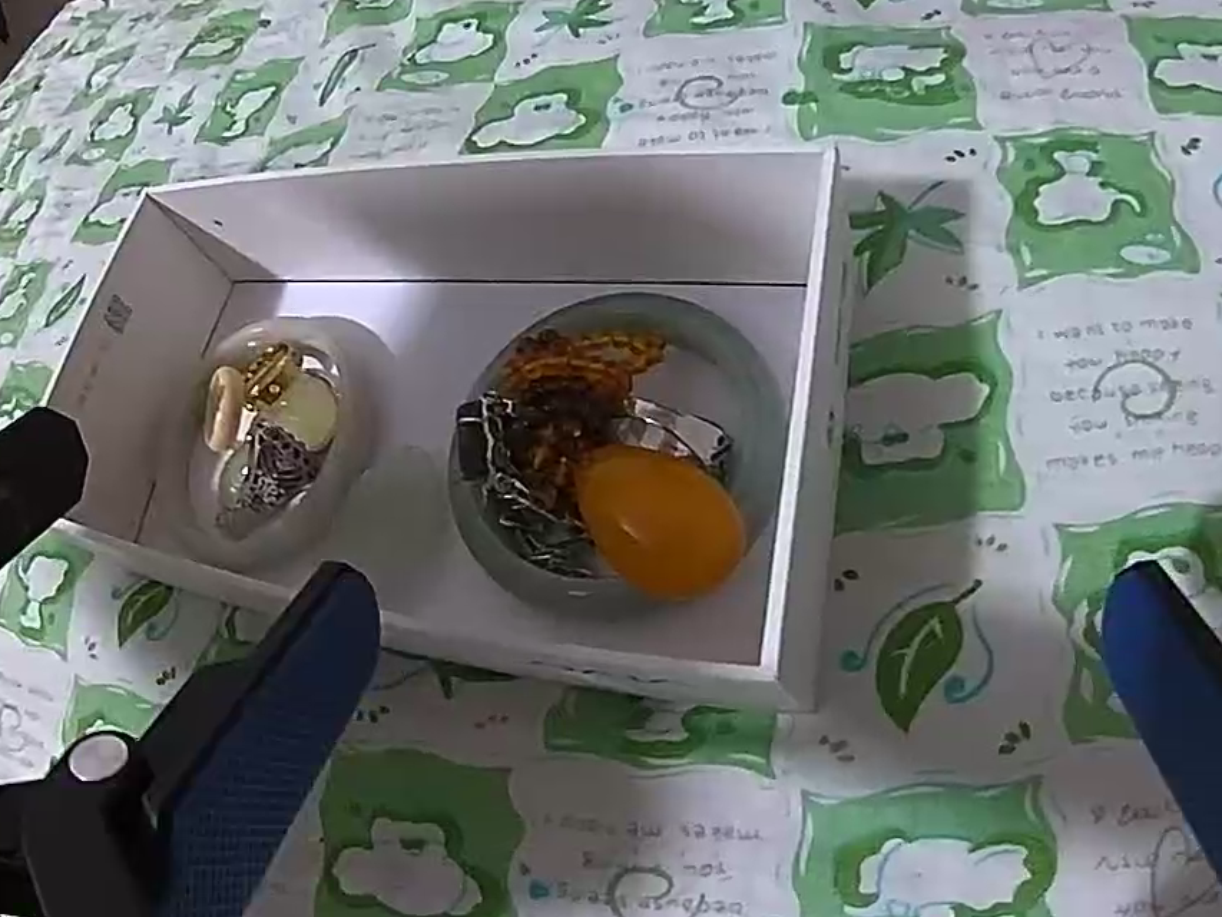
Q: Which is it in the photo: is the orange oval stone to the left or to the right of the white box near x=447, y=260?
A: right
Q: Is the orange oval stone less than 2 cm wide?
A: no
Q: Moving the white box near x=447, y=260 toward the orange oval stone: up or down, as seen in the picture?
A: down
